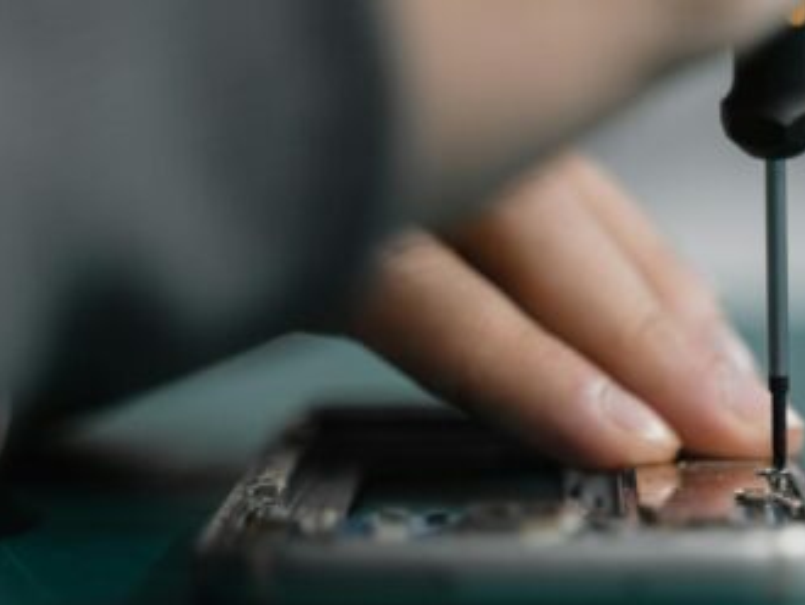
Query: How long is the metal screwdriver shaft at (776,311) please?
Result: 37 millimeters.
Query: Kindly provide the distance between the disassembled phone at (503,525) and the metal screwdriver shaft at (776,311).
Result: 48 millimeters.
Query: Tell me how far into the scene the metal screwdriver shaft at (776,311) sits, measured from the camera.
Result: 366 millimeters.
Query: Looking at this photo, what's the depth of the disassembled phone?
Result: 340 millimeters.
